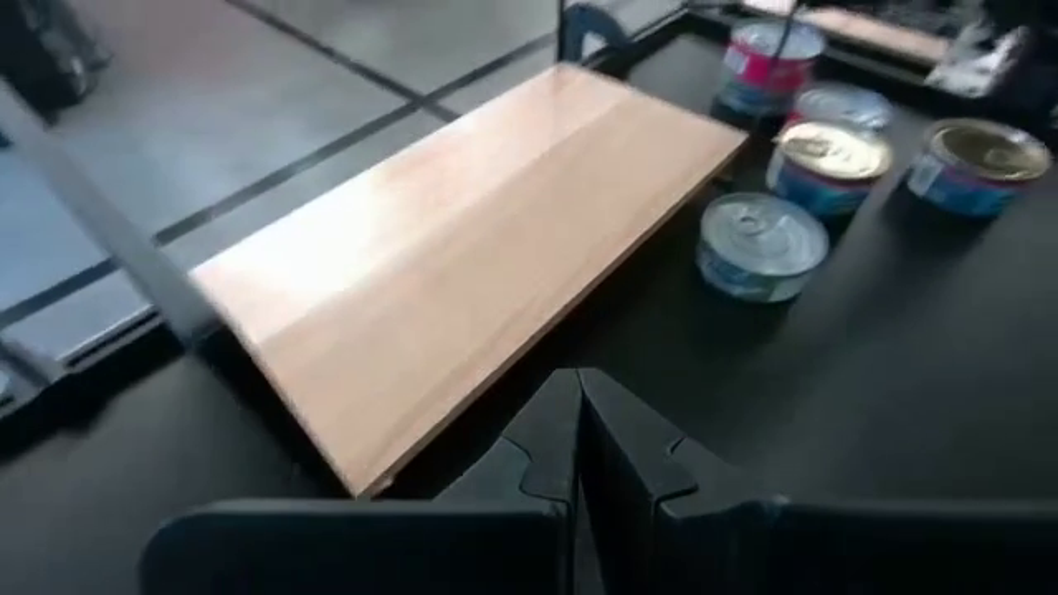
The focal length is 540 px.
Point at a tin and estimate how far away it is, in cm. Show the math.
Position in the image: (762, 245)
Edge pixels: (701, 229), (816, 267)
Span in the image = sqrt((816 - 701)^2 + (267 - 229)^2) = 121 px
Actual span ≈ 8.2 cm
Depth = focal length * actual span / span in the image = 540 * 8.2 / 121 = 36.6 cm
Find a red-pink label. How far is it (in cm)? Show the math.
Position in the image: (748, 63)
Edge pixels: (724, 60), (808, 79)
Span in the image = sqrt((808 - 724)^2 + (79 - 60)^2) = 86 px
Actual span ≈ 8.3 cm
Depth = focal length * actual span / span in the image = 540 * 8.3 / 86 = 52.1 cm
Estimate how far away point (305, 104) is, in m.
2.210
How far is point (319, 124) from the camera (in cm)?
212.0
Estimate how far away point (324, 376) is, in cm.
29.0
